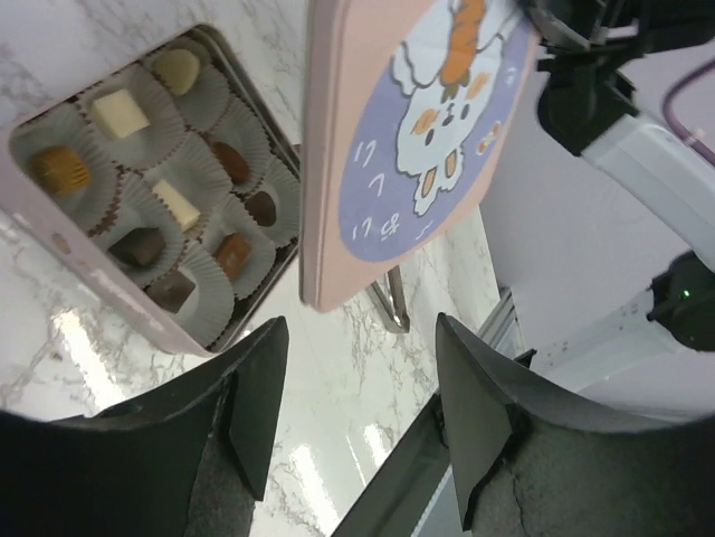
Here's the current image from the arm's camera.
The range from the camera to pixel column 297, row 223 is forty-one centimetres.
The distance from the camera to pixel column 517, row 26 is twenty-three centimetres.
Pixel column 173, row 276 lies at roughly thirty-one centimetres from the camera.
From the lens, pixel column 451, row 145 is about twenty-five centimetres away.
